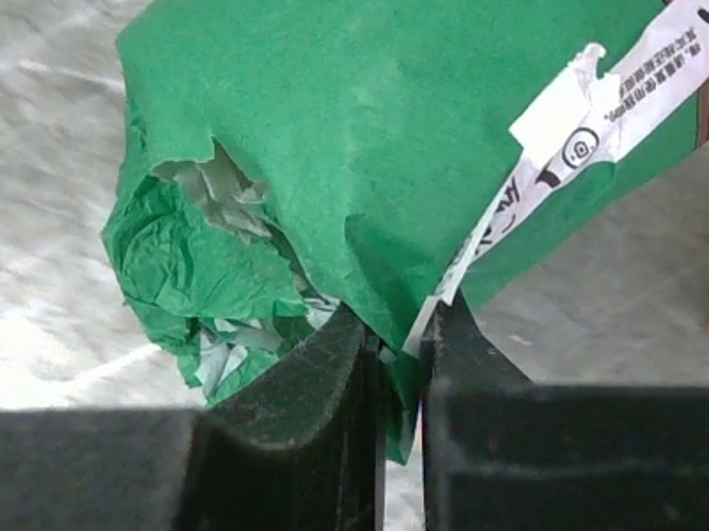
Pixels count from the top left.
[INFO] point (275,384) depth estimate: 8.8 cm.
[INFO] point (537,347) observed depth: 23.6 cm.
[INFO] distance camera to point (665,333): 23.6 cm.
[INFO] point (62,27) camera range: 22.7 cm.
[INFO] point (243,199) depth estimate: 13.1 cm.
